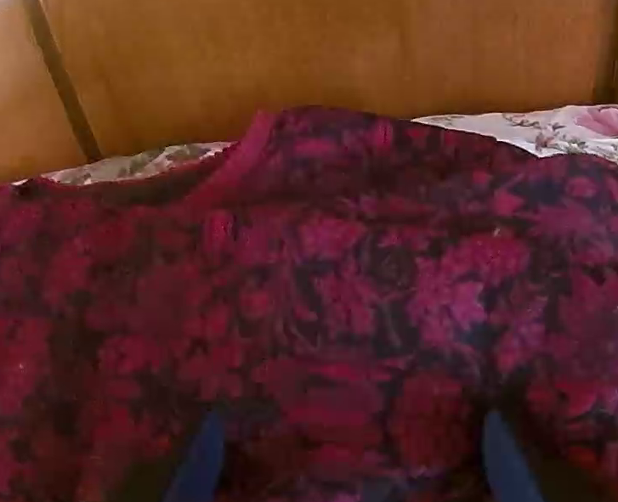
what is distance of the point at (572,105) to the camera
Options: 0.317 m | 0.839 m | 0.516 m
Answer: 0.317 m
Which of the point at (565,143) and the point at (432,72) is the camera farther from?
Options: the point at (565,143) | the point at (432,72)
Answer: the point at (432,72)
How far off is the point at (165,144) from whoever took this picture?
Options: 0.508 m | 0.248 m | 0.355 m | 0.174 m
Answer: 0.355 m
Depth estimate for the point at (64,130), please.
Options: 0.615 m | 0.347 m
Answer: 0.347 m
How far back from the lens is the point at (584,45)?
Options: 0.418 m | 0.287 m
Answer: 0.287 m
